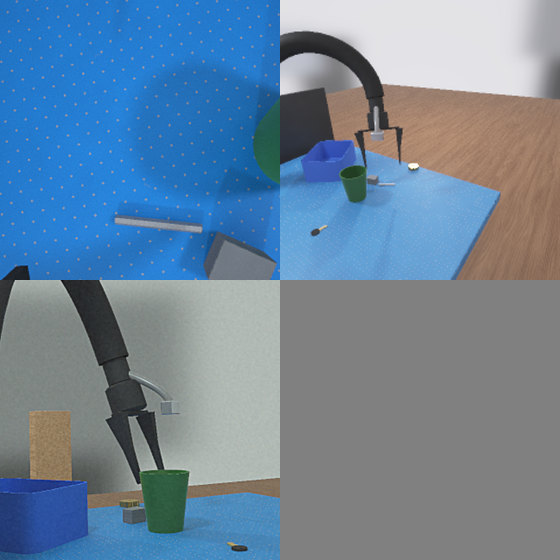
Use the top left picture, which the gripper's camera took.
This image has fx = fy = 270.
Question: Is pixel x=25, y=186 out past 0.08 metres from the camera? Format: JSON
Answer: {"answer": true}

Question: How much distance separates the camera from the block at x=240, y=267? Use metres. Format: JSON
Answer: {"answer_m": 0.143}

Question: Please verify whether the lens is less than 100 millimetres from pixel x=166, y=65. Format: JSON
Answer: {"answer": false}

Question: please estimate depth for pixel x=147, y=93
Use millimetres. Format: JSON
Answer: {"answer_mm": 185}

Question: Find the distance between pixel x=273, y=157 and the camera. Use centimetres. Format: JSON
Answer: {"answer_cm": 12.4}

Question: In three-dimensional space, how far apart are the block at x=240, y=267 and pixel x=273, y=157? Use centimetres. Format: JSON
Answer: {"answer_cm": 6.6}

